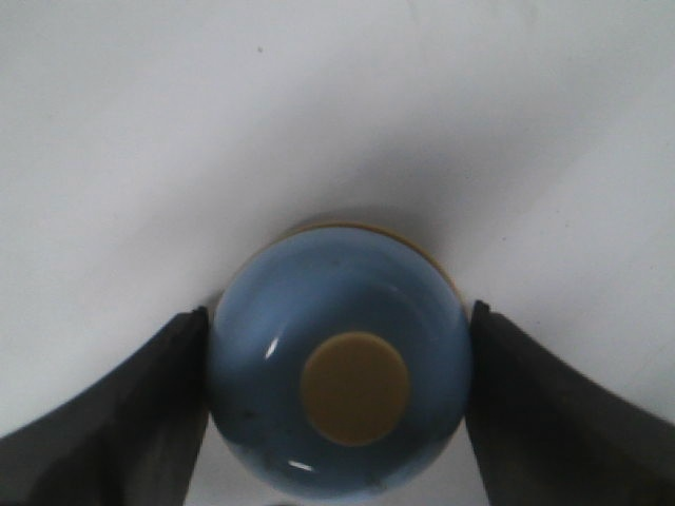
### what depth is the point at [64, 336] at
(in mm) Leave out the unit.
132

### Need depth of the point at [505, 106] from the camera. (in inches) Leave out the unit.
5.7

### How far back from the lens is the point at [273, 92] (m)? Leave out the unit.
0.142

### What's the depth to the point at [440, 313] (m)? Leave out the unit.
0.103

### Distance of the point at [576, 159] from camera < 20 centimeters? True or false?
True

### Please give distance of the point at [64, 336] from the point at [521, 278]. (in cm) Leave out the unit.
12.0

